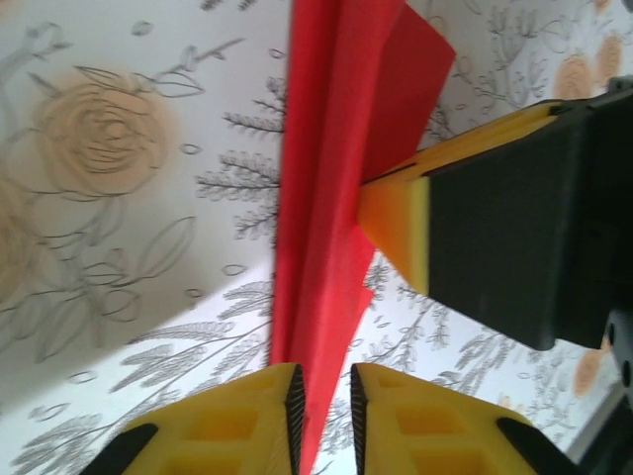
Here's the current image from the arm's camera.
(1) Does the gap between the lens and the spot at column 374, row 269 exceed 80 mm? (Y/N)
Solution: Y.
(2) Does the gap between the lens and the spot at column 586, row 258 exceed 50 mm? (Y/N)
Solution: Y.
(3) Does the gap between the lens and the spot at column 619, row 212 exceed 200 mm? (Y/N)
Solution: N.
(4) Does the gap between the lens and the spot at column 537, row 379 exceed 120 mm? (Y/N)
Solution: Y.
(5) Does the gap between the lens and the spot at column 438, row 17 exceed 100 mm? (Y/N)
Solution: Y.
(6) Does the gap between the lens and the spot at column 616, row 451 exceed 200 mm? (Y/N)
Solution: Y.
(7) distance camera the spot at column 537, row 90
A rough figure will do.
Solution: Approximately 184 mm.
